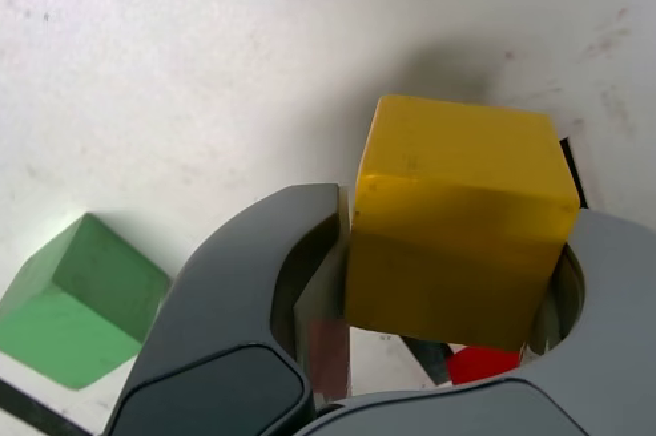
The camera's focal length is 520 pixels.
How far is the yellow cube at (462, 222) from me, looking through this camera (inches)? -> Looks like 3.6 in.
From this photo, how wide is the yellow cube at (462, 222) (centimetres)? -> About 3.7 cm, judging by the image.
